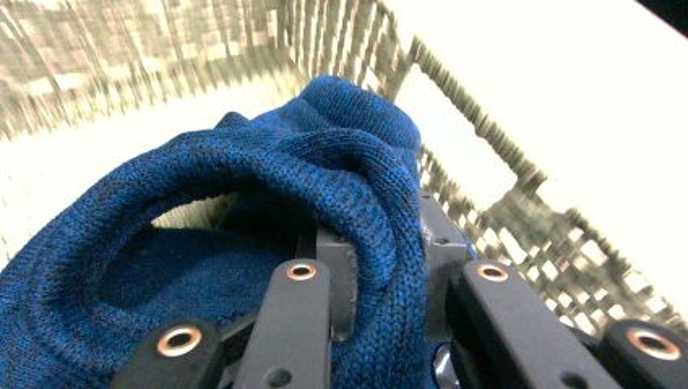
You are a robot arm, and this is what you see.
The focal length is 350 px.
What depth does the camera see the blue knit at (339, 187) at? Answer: 3.5 inches
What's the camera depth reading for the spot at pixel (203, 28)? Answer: 10.1 inches
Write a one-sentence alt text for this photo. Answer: A robotic gripper holds a folded blue knit fabric in front of a blurred, woven-looking basket.
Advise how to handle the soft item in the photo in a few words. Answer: Grip a fold firmly, avoiding snags
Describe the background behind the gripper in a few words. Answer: Blurred, beige woven-looking basket with a pale interior
